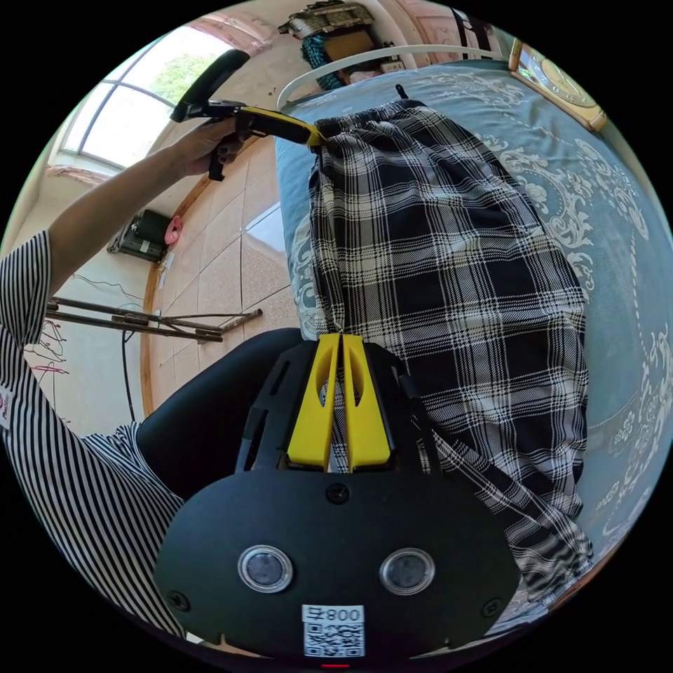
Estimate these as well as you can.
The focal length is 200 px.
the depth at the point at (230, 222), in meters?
1.421 m.
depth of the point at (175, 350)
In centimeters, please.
169.2 cm.
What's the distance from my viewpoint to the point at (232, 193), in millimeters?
1515 mm.
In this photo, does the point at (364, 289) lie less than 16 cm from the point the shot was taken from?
No.
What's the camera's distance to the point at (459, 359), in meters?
0.180 m.
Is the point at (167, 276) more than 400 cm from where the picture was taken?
No.
